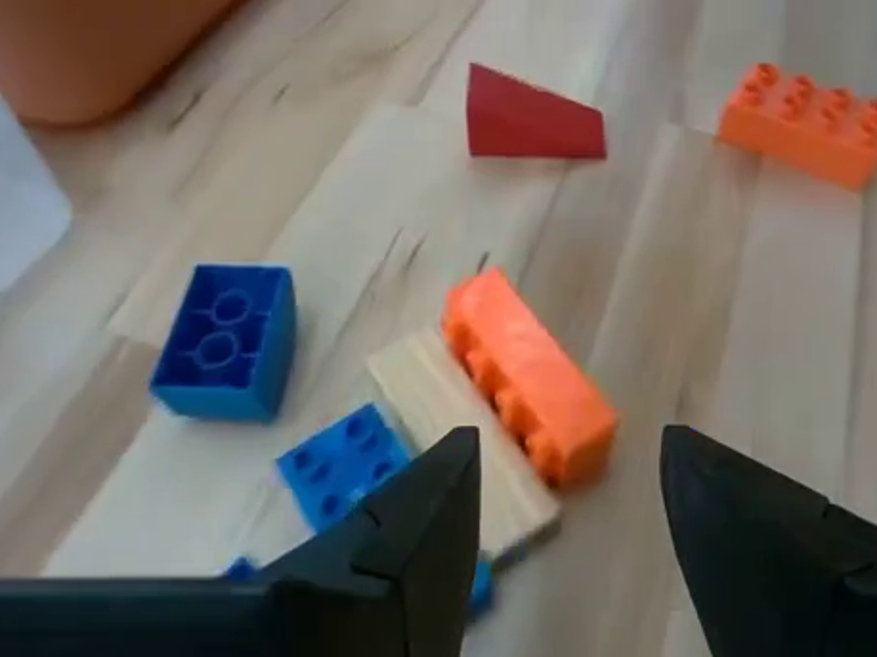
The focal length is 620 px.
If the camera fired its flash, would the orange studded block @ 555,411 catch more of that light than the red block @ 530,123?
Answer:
Yes
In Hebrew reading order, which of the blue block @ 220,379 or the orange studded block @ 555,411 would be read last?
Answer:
The blue block
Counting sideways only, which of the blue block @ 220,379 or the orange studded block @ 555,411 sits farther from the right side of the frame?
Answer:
The blue block
